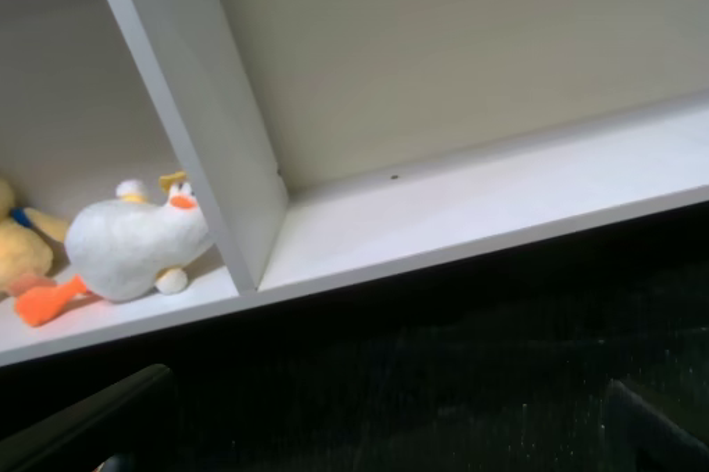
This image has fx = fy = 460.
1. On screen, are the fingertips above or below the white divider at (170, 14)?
below
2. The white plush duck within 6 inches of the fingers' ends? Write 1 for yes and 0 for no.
0
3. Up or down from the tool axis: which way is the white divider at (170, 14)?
up
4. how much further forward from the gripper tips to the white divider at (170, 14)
9.3 inches
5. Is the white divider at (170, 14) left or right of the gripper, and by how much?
left 5.6 inches
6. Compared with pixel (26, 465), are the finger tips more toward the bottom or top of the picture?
top
